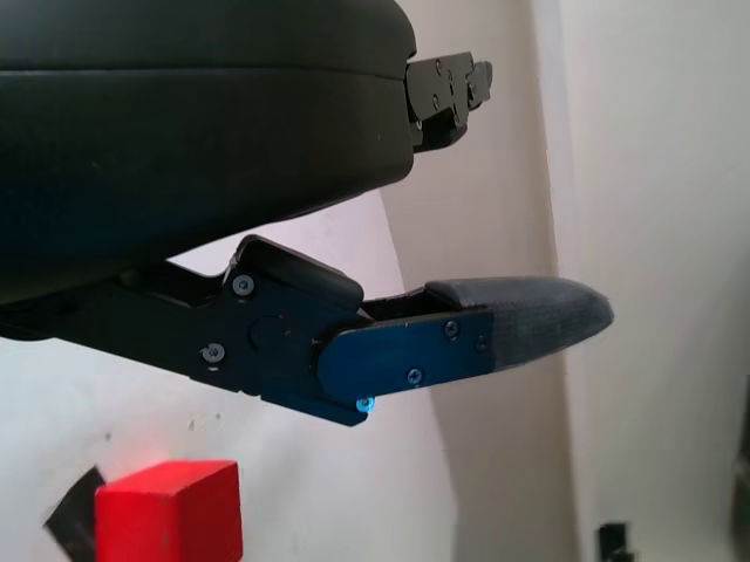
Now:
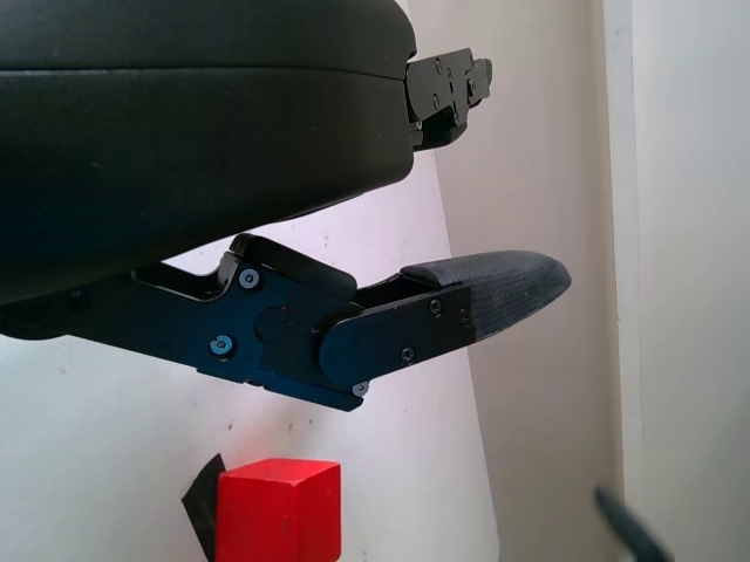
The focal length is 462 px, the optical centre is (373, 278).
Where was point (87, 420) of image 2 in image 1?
out of view
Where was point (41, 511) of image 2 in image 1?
out of view
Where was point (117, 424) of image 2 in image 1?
out of view
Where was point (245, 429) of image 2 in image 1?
[129, 437]
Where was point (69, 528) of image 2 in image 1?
out of view
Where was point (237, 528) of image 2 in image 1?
[125, 552]
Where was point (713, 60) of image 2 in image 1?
out of view
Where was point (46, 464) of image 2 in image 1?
out of view
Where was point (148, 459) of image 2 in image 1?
out of view
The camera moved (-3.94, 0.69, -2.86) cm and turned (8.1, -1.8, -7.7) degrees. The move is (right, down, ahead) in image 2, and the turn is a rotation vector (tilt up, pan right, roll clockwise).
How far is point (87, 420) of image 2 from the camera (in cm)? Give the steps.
In image 1: out of view, so can't triangulate
Depth: about 13.5 cm
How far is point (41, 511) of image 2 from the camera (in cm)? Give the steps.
In image 1: out of view, so can't triangulate
Depth: about 12.3 cm
